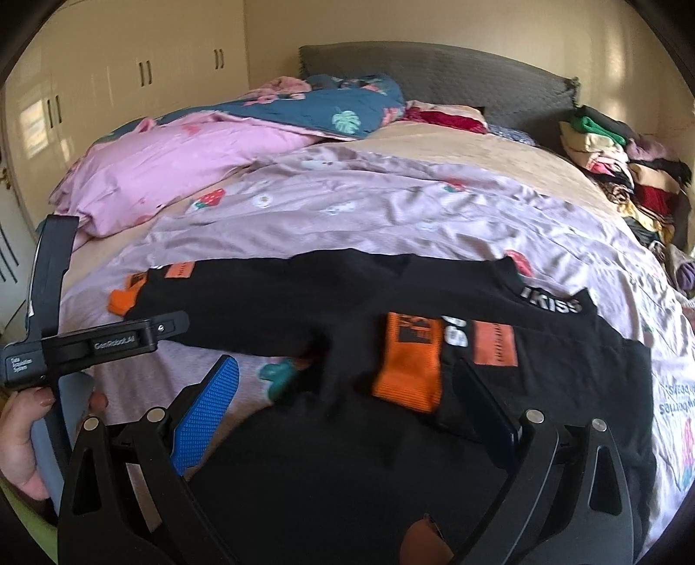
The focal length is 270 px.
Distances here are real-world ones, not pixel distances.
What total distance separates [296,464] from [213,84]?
9.255 ft

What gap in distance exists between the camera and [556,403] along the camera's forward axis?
164mm

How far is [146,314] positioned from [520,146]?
1.630m

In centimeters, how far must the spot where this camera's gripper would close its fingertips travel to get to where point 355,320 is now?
10.2

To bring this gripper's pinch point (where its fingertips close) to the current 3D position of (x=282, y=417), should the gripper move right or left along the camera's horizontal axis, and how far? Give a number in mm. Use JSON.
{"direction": "left", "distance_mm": 46}

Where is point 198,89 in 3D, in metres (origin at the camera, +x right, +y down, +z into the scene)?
(-1.318, -1.749, 1.625)

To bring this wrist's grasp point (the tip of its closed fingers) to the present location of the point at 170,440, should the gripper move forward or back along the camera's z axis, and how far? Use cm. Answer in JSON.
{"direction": "back", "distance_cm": 7.3}

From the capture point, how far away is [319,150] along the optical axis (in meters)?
0.629

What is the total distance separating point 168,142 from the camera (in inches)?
19.25

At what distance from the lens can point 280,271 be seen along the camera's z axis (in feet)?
0.977

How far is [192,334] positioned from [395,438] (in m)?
0.212

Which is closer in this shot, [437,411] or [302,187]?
[437,411]

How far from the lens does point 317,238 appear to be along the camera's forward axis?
13.95 inches

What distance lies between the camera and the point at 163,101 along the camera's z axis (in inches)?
55.15

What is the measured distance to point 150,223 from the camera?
48.7 cm

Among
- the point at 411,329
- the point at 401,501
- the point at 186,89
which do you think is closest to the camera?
the point at 401,501

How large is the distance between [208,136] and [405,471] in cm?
78.7

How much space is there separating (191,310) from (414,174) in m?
0.481

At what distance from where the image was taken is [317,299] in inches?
10.14

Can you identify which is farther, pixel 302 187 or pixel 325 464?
pixel 302 187

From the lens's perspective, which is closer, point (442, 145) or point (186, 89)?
point (442, 145)

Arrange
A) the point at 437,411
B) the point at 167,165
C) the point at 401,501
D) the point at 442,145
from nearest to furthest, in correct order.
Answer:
the point at 401,501 → the point at 437,411 → the point at 167,165 → the point at 442,145

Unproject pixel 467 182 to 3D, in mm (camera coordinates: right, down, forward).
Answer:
(262, -221, 501)

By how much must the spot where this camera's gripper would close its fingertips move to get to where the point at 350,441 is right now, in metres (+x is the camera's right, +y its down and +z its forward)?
(0.003, 0.071, 0.032)

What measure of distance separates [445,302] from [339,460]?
17.6 centimetres

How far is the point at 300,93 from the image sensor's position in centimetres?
80.0

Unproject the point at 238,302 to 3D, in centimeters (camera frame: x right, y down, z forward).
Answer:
(-11.2, 1.8, 26.5)
